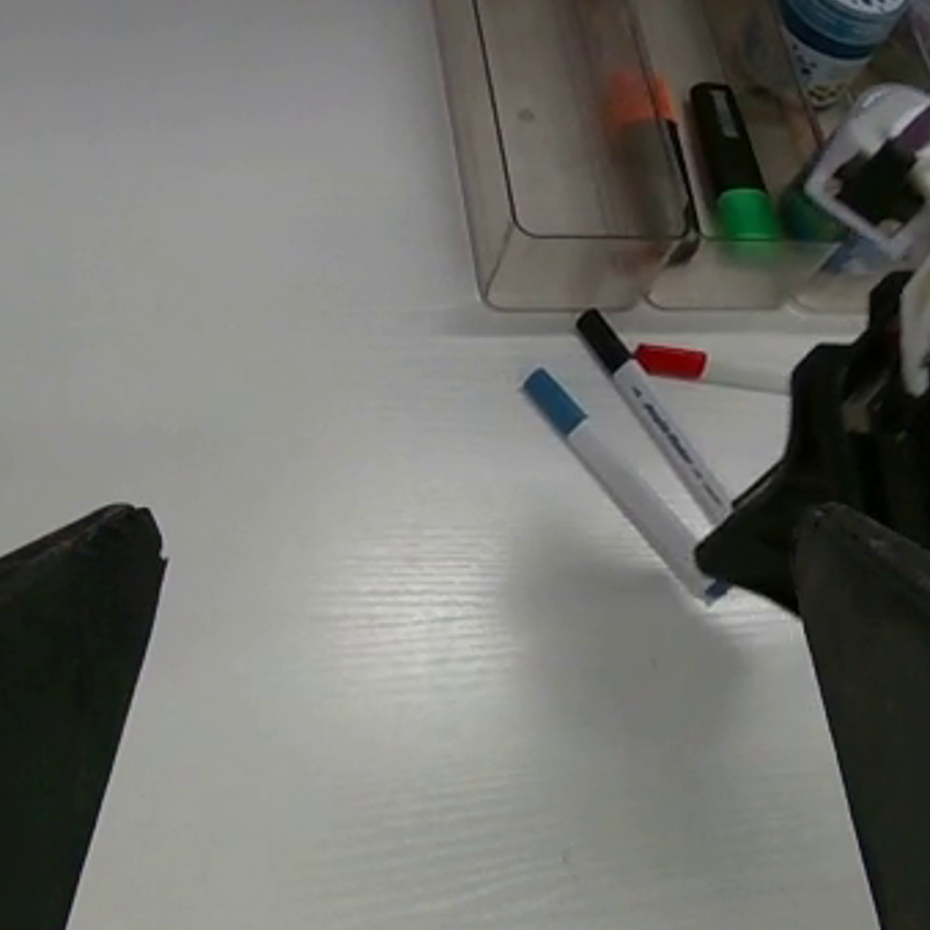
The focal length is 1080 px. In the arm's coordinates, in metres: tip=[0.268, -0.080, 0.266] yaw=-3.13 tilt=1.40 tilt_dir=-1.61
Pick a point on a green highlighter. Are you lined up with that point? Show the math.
Green highlighter: at (717, 116)
Going straight down, the gripper lands at: (315, 811)
Offset right in the image ≈ 0.174 m
Offset up in the image ≈ 0.338 m
Image right, in the arm's axes = (cos(yaw), sin(yaw)) = (cos(-3.13), sin(-3.13)) = (-1.000, -0.012)
Image up, in the arm's axes = (-sin(yaw), cos(yaw)) = (0.012, -1.000)
Move = offset right × image right + offset up × image up = 0.174 × (-1.000, -0.012) + 0.338 × (0.012, -1.000) = (-0.170, -0.340) m
Target = tip + move = (0.268, -0.080) + (-0.170, -0.340) = (0.098, -0.420) m
Distance to move = √((-0.170)² + (-0.340)²) = 0.380 m
Lined up (within 0.02 m)? 0.380 ≥ 0.02, so no
